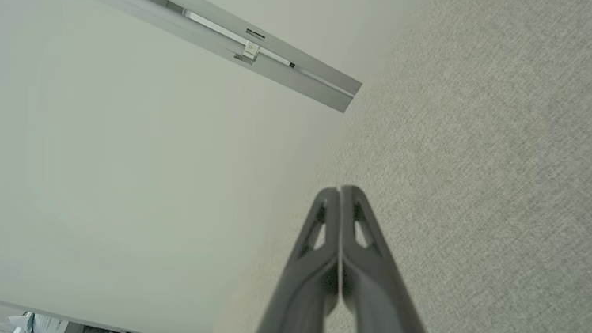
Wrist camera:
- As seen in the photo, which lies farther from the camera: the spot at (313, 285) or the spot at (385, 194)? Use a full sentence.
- Given the spot at (313, 285) and the spot at (385, 194), the farther one from the lens is the spot at (385, 194).
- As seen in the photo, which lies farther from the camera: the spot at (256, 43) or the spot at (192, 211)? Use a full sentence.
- Given the spot at (256, 43) and the spot at (192, 211), the farther one from the lens is the spot at (192, 211).
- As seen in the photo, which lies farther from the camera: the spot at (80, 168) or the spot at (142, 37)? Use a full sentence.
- Given the spot at (80, 168) and the spot at (142, 37), the farther one from the lens is the spot at (80, 168).
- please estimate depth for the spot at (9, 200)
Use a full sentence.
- The depth at the spot at (9, 200) is 95.0 centimetres.
